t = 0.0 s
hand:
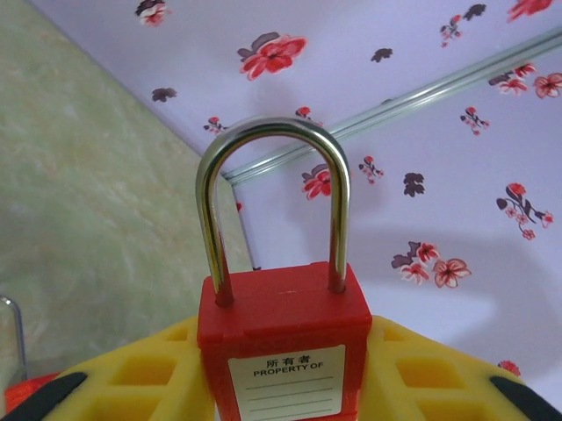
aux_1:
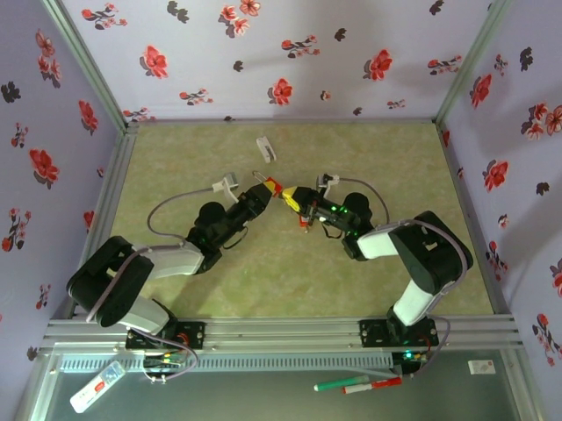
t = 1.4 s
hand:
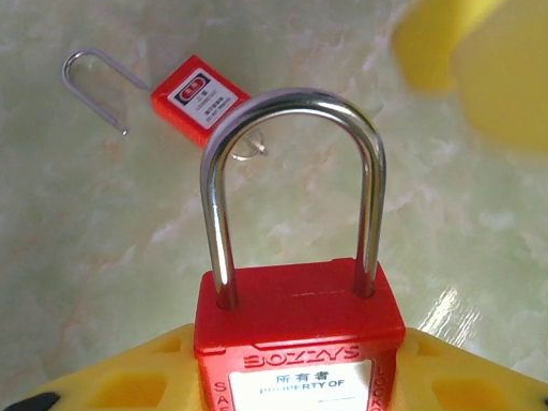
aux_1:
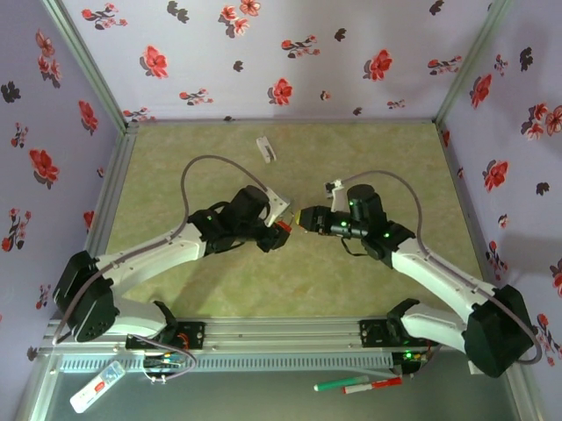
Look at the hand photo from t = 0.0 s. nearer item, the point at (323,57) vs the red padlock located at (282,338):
the red padlock located at (282,338)
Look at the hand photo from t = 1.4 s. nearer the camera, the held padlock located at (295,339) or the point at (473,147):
the held padlock located at (295,339)
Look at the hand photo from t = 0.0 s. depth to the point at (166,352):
70 millimeters
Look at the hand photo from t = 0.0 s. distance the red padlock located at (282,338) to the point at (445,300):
692 millimeters
